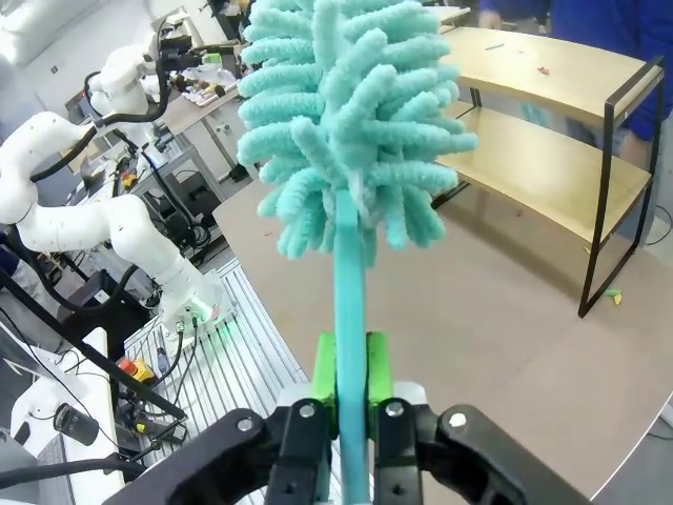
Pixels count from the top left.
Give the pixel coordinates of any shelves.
column 547, row 158

